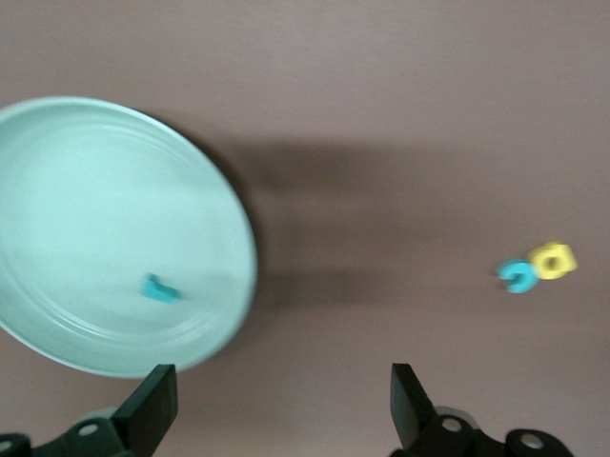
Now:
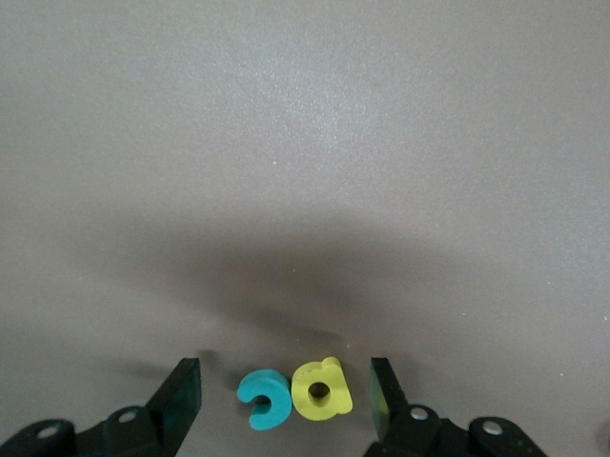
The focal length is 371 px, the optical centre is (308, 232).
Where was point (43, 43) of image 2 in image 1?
[348, 103]
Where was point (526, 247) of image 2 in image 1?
out of view
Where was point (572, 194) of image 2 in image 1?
out of view
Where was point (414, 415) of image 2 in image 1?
on the gripper
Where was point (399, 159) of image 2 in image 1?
[588, 106]
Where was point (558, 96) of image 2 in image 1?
out of view
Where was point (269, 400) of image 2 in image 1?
[519, 275]
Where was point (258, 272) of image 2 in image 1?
[502, 203]
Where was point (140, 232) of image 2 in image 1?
[426, 200]
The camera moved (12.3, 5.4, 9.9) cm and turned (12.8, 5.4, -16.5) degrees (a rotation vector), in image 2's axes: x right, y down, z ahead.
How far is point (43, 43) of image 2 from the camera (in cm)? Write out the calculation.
In image 1: (348, 103)
Lens distortion: small
Without the rotation = (348, 103) rotated by (-12.8, -5.4, 16.5) degrees = (334, 201)
Disparity in x = 334 - 43 = 291 px
Pixels from centre = 334 - 308 = 26 px
Depth = (focal length × move right - pixels from centre × move ahead) / disparity = (371 × 12.3 - 26 × 9.9) / 291 = (4563.3 - 257.4) / 291 = 4305.9 / 291 = 14.8 cm
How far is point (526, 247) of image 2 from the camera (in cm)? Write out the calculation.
In image 1: out of view, so can't triangulate
Depth ≈ 15.9 cm
